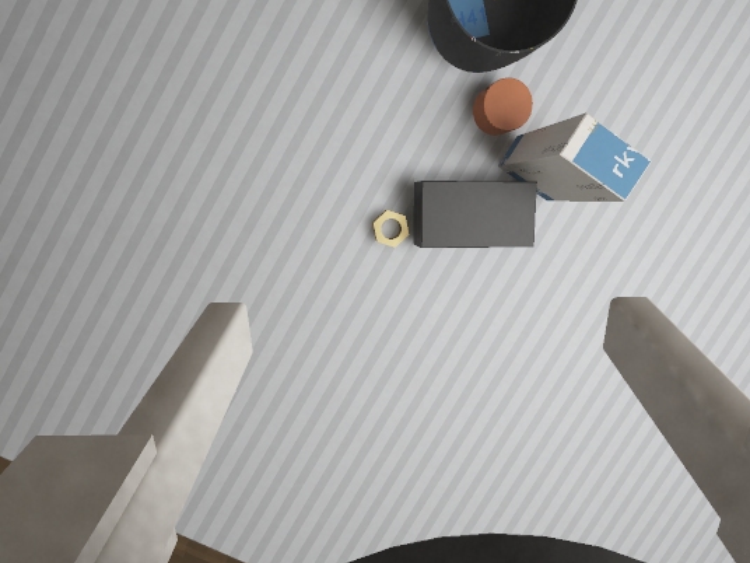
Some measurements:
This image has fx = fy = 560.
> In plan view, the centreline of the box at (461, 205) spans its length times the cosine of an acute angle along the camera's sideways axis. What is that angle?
about 0 degrees
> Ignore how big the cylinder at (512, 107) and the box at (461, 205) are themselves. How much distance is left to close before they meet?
about 3.7 centimetres
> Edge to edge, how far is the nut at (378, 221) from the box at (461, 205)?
about 0.6 centimetres
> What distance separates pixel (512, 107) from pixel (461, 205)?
about 8.2 centimetres
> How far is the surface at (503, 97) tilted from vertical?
about 90 degrees
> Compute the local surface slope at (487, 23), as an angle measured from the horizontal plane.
about 0 degrees
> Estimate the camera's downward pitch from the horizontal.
about 80 degrees
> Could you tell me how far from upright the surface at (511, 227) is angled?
about 90 degrees
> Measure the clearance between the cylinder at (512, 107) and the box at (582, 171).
about 0.7 centimetres
